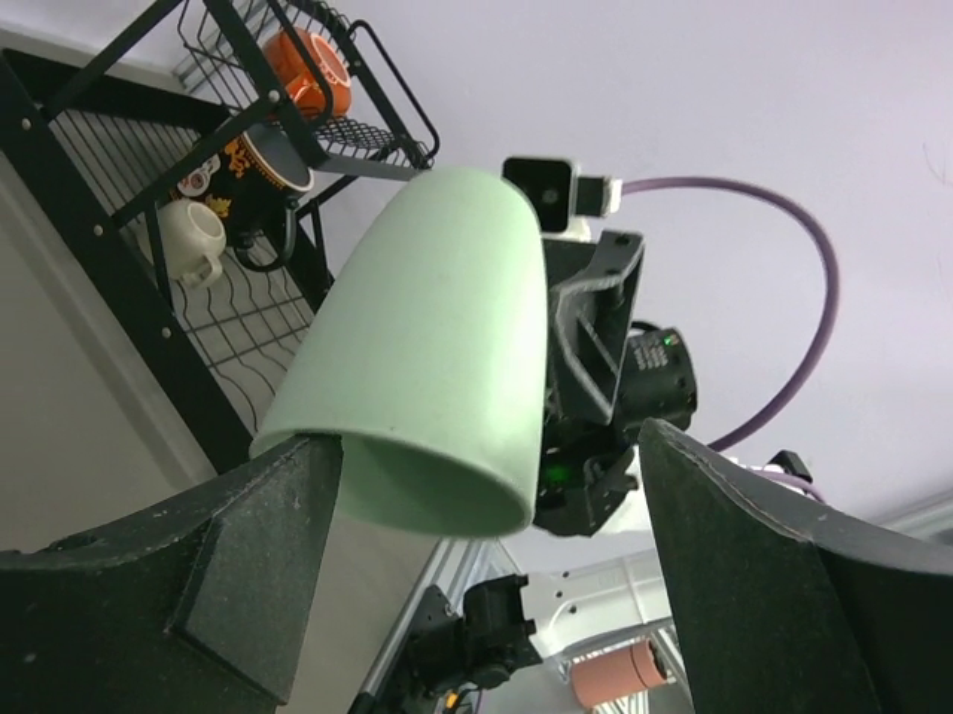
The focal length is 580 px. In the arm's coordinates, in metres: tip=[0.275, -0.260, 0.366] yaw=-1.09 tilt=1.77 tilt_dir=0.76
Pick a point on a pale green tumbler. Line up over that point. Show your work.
Pale green tumbler: at (419, 363)
Spot straight below the gripper: (487, 433)
Error right in the picture ≈ -0.027 m
Error up in the picture ≈ 0.000 m
Picture right, in the arm's axes = (cos(yaw), sin(yaw)) = (cos(-1.09), sin(-1.09)) = (0.462, -0.887)
Picture up, in the arm's axes = (-sin(yaw), cos(yaw)) = (0.887, 0.462)
Move = error right × picture right + error up × picture up = -0.027 × (0.462, -0.887) + 0.000 × (0.887, 0.462) = (-0.012, 0.024) m
New position = tip + move = (0.275, -0.260) + (-0.012, 0.024) = (0.263, -0.236) m
Distance to move = √((-0.012)² + 0.024²) = 0.027 m
Already lined up (within 0.02 m)? 0.027 ≥ 0.02, so no
